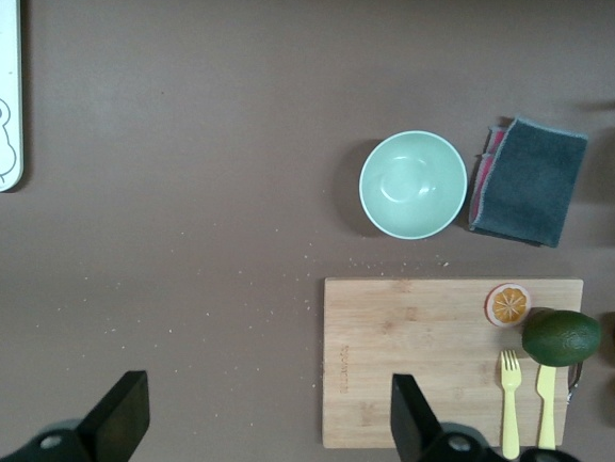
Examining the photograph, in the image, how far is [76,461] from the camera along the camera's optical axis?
97mm

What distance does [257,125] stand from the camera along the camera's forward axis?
0.493 metres

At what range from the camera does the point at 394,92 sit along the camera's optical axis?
0.490 meters

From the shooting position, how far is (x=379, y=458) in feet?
1.880

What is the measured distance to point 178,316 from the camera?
0.532 metres

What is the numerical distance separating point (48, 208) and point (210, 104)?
0.241 m

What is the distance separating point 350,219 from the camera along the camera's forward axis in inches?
20.27

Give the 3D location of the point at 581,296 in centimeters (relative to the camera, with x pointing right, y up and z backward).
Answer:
(34.9, -8.3, -52.7)

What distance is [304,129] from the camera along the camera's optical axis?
0.495 meters

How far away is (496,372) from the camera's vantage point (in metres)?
0.541

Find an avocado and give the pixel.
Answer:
[562,337]

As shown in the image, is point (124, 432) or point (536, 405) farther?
point (536, 405)

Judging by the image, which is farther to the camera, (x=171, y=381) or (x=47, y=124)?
(x=171, y=381)

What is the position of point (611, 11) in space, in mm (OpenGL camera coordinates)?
(351, 254, -480)

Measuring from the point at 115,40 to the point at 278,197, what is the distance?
263 mm

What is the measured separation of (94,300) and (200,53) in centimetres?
33.6

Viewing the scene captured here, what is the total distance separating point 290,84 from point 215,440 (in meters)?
0.480

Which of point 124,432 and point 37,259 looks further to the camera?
point 37,259
